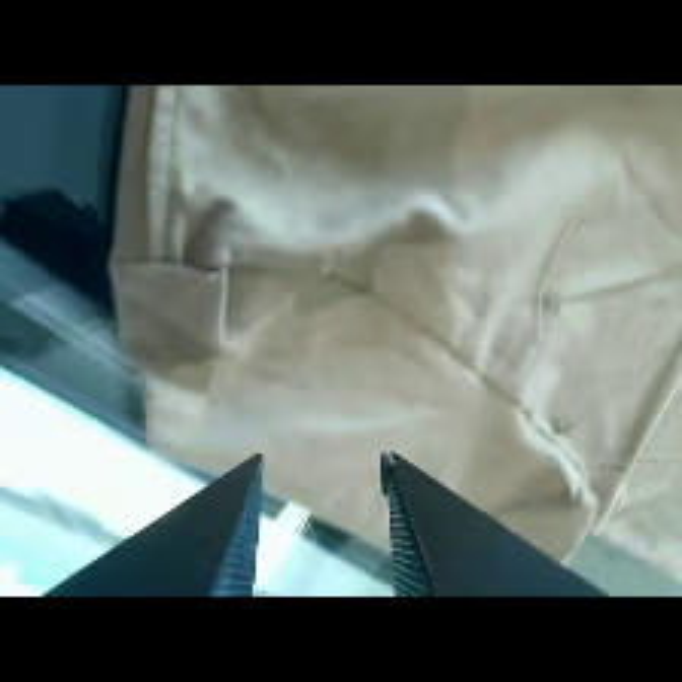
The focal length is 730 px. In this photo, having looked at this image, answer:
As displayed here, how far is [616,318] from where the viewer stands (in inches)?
12.16

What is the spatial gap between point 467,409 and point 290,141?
12.9 cm

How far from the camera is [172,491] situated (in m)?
0.23

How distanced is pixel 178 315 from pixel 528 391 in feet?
0.52

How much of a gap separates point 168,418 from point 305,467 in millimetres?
55

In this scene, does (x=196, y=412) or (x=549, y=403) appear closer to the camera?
(x=196, y=412)

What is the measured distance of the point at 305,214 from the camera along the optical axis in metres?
0.21

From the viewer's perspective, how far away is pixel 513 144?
24.4 centimetres

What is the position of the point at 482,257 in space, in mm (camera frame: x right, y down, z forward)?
(57, -34, 254)

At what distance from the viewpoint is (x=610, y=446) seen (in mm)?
336

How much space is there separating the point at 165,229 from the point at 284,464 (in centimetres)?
8.9

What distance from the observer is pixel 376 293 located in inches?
9.15

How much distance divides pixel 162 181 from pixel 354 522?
145 mm

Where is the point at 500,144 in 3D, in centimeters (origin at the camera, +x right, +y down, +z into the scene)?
(6.0, -6.9, 24.1)

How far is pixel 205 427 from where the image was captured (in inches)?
8.51

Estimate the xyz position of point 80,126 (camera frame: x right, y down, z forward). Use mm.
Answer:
(-56, -54, 173)

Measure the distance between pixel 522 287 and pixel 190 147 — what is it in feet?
0.47

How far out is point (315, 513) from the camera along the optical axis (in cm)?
25.4

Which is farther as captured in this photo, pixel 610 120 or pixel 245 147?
pixel 610 120

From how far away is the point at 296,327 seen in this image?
221mm
